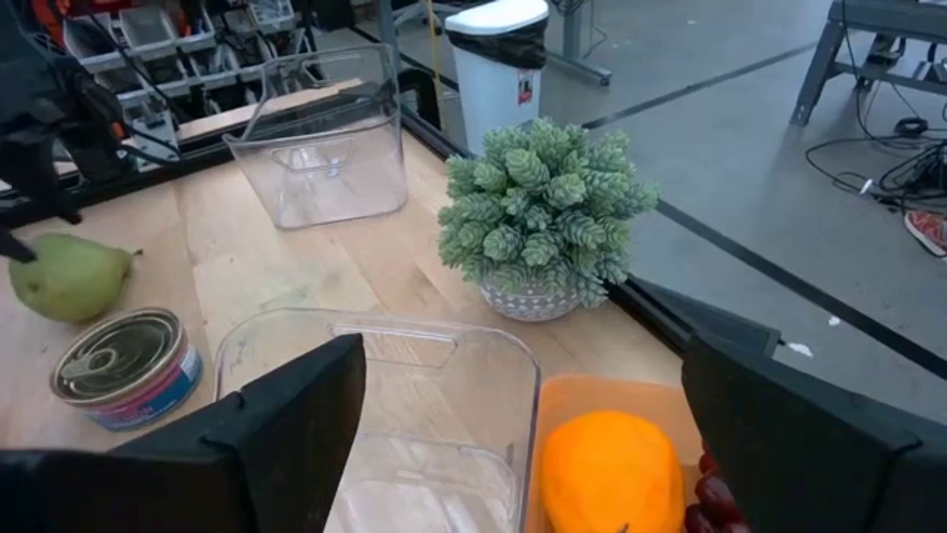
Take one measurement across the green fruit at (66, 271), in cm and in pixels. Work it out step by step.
True span ≈ 7.3 cm
Edge pixels: (52, 319), (77, 237)
Span in the image = √((77 - 52)² + (319 - 237)²) = 86 px
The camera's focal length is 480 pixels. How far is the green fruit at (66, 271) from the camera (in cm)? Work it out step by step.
Distance from the camera = focal length × true span / span in the image = 480 × 7.3 / 86 = 40.7 cm
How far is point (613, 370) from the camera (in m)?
0.347
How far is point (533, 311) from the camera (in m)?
0.363
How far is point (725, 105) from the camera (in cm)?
246.8
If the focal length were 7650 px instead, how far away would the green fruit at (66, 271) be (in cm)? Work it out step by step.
Distance from the camera = focal length × true span / span in the image = 7650 × 7.3 / 86 = 649.4 cm
